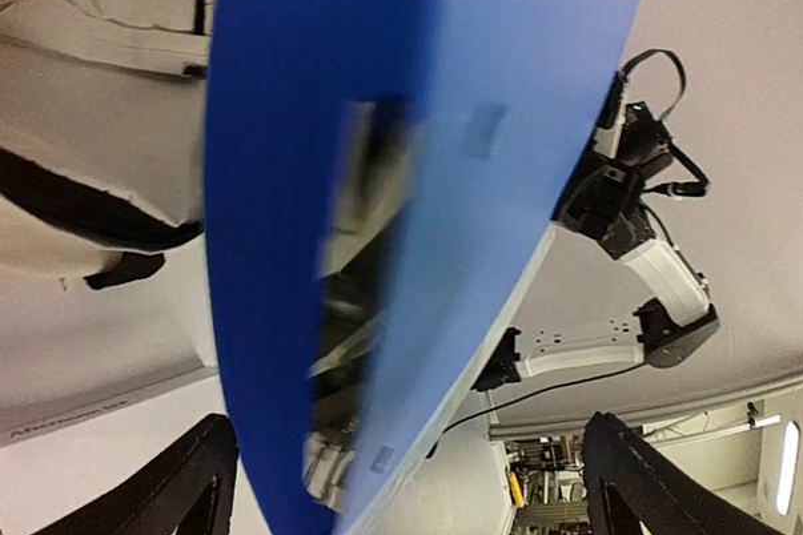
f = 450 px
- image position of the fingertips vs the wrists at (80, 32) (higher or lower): Lower.
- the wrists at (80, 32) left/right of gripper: Left.
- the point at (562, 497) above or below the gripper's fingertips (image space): Below.
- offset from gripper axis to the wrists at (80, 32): Left 257 mm; up 97 mm.
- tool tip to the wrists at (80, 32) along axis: 233 mm.
